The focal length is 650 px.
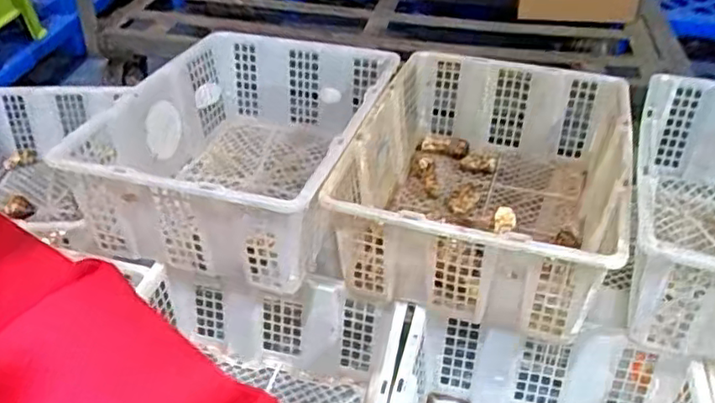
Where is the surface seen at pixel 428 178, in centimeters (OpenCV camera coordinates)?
(11.1, -3.6, 101.1)

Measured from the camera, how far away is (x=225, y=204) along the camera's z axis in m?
0.76

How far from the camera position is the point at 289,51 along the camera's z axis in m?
1.15

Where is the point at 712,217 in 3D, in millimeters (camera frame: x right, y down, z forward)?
(540, 24, 981)

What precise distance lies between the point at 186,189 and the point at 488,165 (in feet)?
1.66

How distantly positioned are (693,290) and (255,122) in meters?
0.81

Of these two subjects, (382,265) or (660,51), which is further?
(660,51)

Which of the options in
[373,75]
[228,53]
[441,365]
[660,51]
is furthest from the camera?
[660,51]

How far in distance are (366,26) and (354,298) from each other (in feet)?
2.70

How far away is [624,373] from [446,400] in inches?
9.36

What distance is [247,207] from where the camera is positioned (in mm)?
755

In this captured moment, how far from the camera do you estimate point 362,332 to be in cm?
88.9

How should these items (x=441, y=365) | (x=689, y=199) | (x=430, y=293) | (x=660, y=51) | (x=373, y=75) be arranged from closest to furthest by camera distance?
(x=430, y=293), (x=441, y=365), (x=689, y=199), (x=373, y=75), (x=660, y=51)

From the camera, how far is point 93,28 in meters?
1.59

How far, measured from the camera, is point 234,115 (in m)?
1.26

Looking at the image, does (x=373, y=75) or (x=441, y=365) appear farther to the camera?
(x=373, y=75)

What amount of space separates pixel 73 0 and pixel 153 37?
30.1 cm

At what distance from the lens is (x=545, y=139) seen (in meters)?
1.06

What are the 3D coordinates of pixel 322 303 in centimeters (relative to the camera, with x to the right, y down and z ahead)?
(-4.8, 14.0, 88.7)

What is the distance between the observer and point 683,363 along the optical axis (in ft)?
2.49

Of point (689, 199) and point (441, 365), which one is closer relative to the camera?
point (441, 365)

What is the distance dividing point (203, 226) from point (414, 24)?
2.930 feet

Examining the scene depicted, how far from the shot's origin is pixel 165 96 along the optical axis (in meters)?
1.07
